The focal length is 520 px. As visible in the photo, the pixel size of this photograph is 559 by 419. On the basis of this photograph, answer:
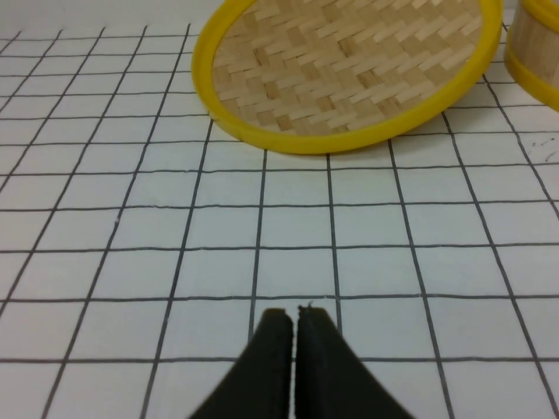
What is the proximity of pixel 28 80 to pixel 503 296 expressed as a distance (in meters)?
0.459

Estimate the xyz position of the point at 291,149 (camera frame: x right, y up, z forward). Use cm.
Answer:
(0.9, 4.5, 39.2)

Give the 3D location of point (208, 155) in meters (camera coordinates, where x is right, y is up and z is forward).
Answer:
(-0.055, 0.042, 0.404)

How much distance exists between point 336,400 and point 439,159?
33.4 cm

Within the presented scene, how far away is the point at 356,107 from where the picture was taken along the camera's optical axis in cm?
41.3

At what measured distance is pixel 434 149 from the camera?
0.395 metres

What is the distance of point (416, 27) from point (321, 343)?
41.4 cm

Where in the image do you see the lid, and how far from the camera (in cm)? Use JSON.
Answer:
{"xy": [345, 70], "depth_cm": 45.5}

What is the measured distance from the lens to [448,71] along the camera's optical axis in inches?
15.63

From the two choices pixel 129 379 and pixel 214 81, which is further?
pixel 214 81

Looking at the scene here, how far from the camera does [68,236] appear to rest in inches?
13.46

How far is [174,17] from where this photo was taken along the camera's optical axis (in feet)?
1.934

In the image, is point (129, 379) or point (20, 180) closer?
point (129, 379)

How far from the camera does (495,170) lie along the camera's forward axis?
1.226 ft

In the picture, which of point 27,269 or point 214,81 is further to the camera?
point 214,81

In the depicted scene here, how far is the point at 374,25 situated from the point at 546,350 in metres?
0.322

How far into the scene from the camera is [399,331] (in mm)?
276

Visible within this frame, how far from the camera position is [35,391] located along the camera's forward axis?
259 millimetres
